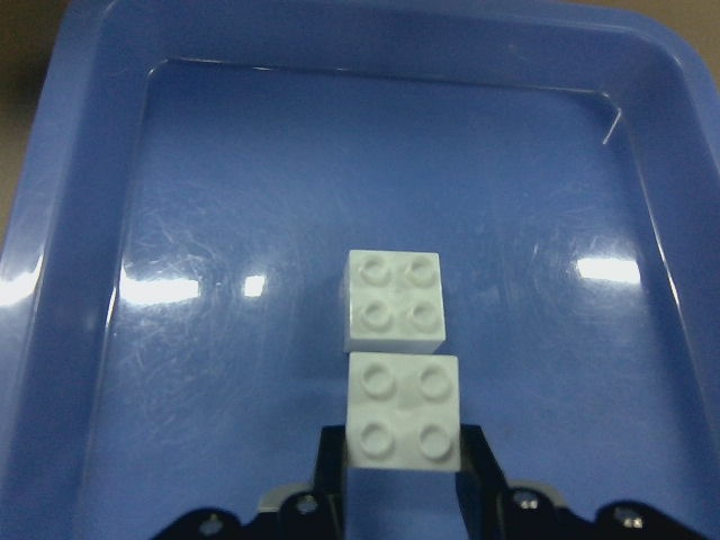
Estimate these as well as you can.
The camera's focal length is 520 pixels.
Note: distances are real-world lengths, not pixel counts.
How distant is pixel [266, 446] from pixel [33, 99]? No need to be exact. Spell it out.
seven inches
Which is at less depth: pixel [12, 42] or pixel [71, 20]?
pixel [71, 20]
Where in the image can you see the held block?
[403, 413]
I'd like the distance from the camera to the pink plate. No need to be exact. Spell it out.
pink plate not visible
